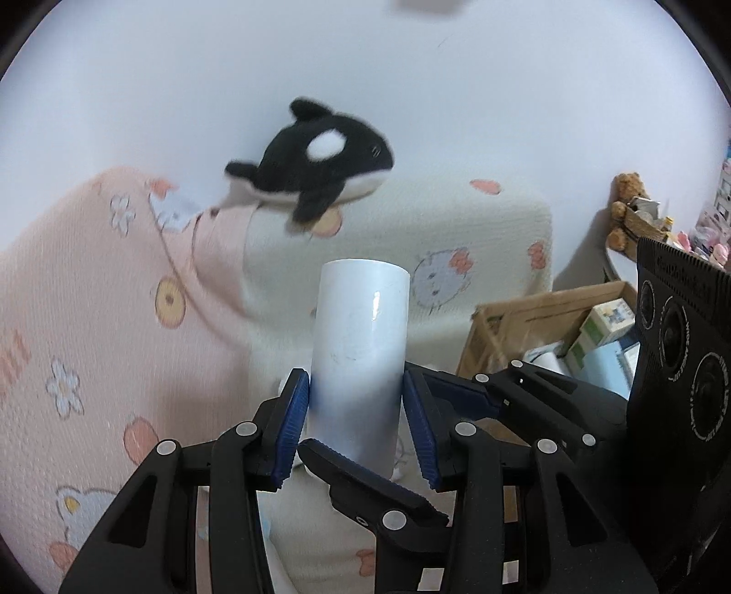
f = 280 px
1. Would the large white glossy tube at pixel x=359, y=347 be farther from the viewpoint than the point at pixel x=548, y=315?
no
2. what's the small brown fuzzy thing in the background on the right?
a teddy bear
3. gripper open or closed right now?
partly open, around an object
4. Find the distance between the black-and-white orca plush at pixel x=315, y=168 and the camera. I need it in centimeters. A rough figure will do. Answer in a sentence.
Seen from the camera, the black-and-white orca plush at pixel x=315, y=168 lies at a depth of 31 cm.
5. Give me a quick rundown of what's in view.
Black robot fingers are around a smooth white cylinder in the middle. Behind it is pale fabric printed with flowers and cartoon characters, with an orca plush on top against a plain wall. On the right there's an open brown box with items in it, and a teddy bear further back.
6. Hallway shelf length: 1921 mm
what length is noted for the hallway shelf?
The hallway shelf is noted as 1921 mm long.
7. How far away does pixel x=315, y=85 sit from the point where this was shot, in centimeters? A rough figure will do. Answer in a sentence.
From the lens, pixel x=315, y=85 is about 32 cm away.
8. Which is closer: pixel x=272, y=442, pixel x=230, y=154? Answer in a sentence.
In this photo, of pixel x=272, y=442 and pixel x=230, y=154, the one closer to the camera is pixel x=272, y=442.
